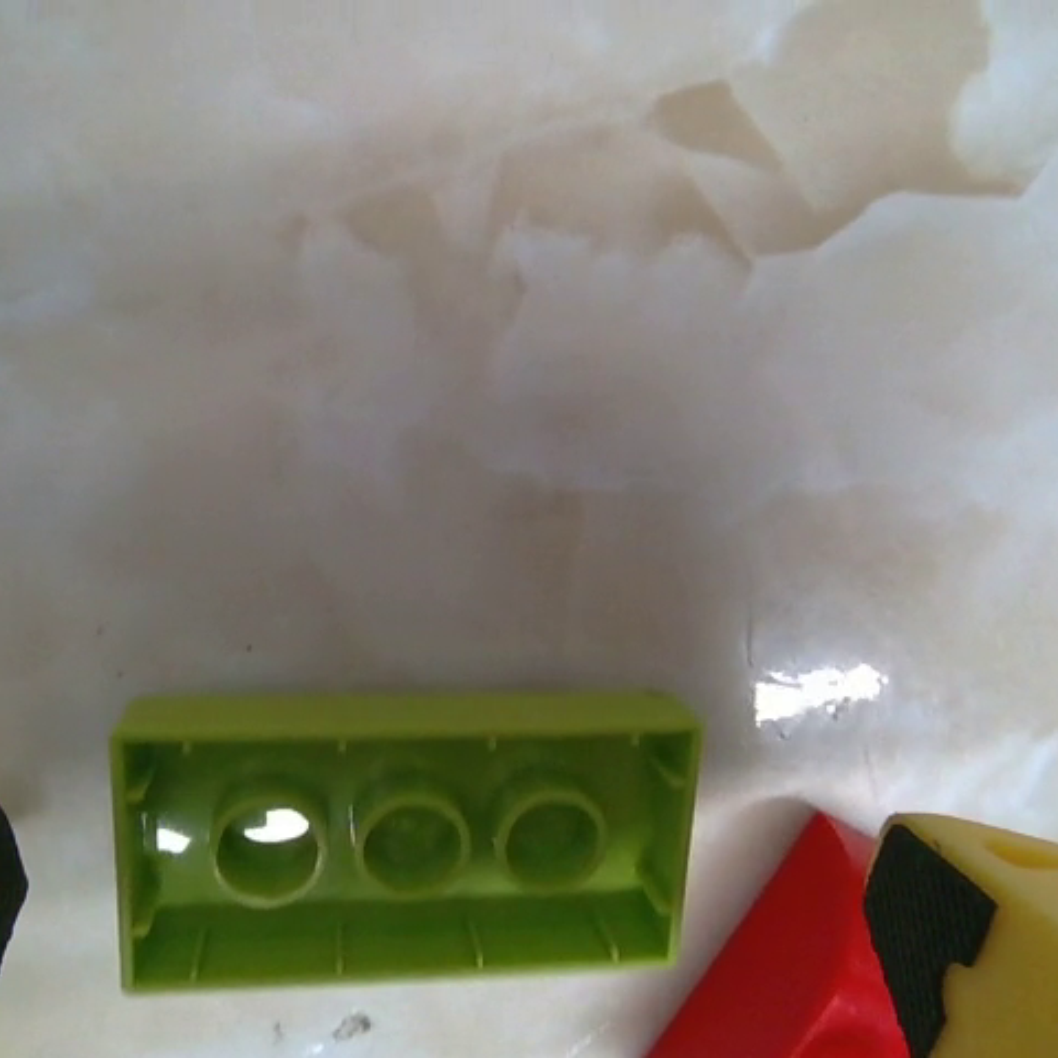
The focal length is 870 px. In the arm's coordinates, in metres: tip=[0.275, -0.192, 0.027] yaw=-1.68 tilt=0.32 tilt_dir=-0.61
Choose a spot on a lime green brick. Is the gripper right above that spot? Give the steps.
Lime green brick: pixel (307, 836)
Spot straight below the gripper: (433, 828)
Error right in the picture ≈ -0.014 m
Error up in the picture ≈ -0.002 m
Picture right, in the arm's axes = (cos(yaw), sin(yaw)) = (cos(-1.68), sin(-1.68)) = (-0.109, -0.994)
Picture up, in the arm's axes = (-sin(yaw), cos(yaw)) = (0.994, -0.109)
Move = error right * picture right + error up * picture up = -0.014 * (-0.109, -0.994) + (-0.002) * (0.994, -0.109) = (0.000, 0.014) m
Target = tip + move = (0.275, -0.192) + (0.000, 0.014) = (0.275, -0.178) m
Length of the move = sqrt(0.000^2 + 0.014^2) = 0.014 m
Lined up (within 0.02 m)? 0.014 < 0.02, so yes
